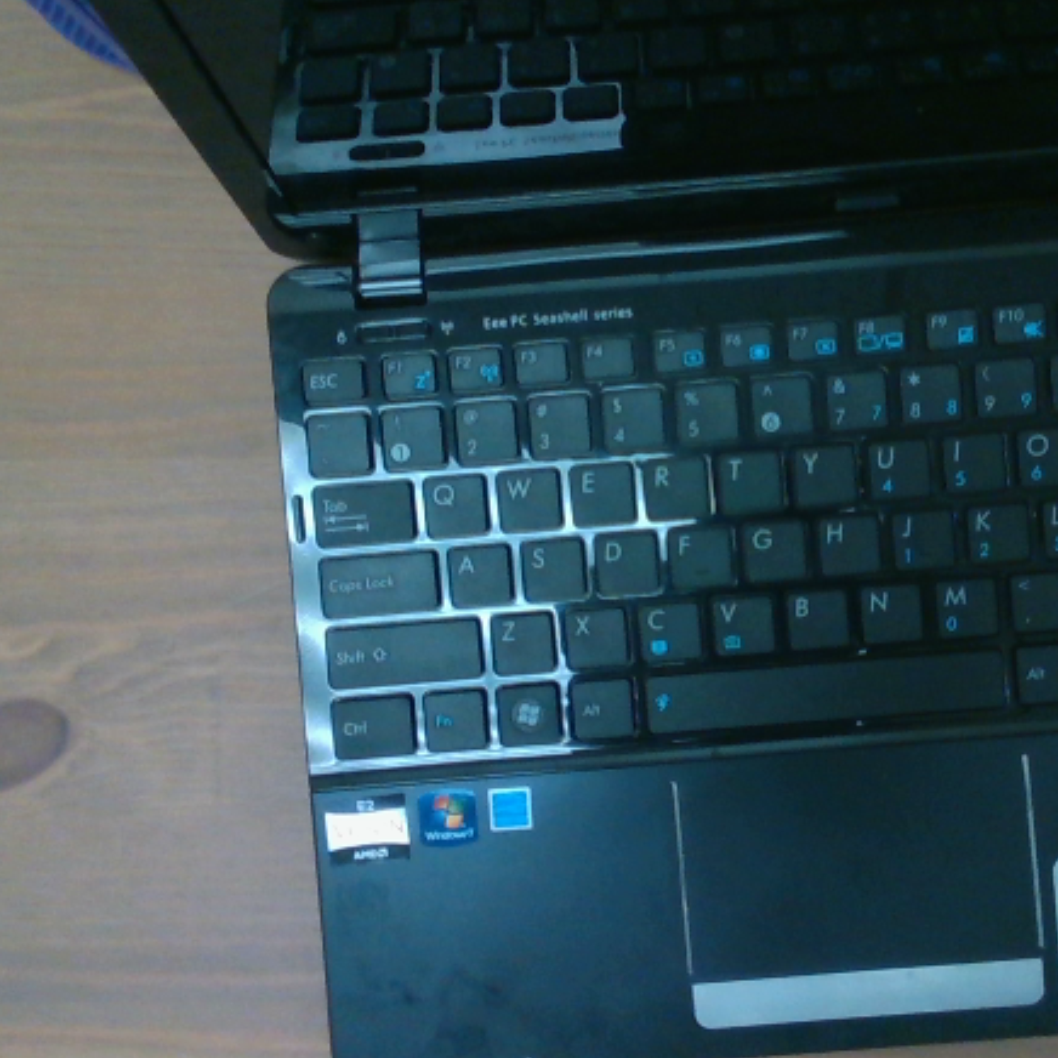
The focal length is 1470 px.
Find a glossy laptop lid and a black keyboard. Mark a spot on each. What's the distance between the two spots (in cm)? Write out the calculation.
Glossy laptop lid: at (797, 30), depth ≈ 32.8 cm
Black keyboard: at (848, 542), depth ≈ 32.7 cm
Gap across the image ≈ 11.4 cm
Depth gap = 32.8 − 32.7 = 0.1 cm
Distance = √(gap across the image² + depth gap²) = √(11.4² + 0.1²) = 11.4 cm
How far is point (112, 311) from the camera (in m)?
0.375
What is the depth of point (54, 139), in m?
0.378
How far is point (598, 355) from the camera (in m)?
0.328
